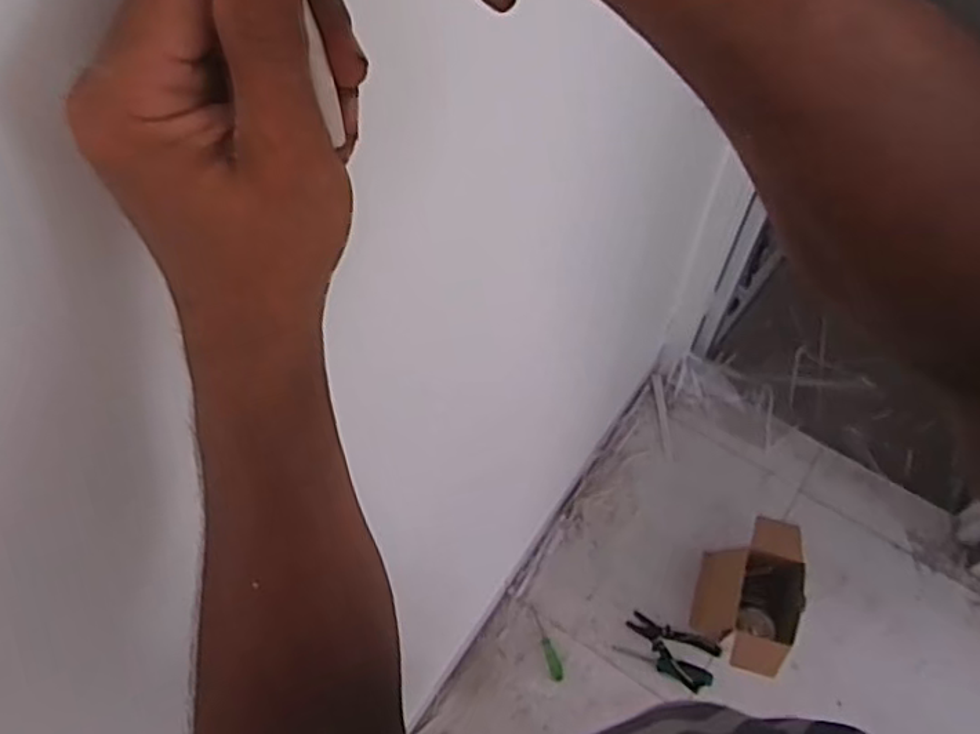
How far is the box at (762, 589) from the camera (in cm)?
141.3
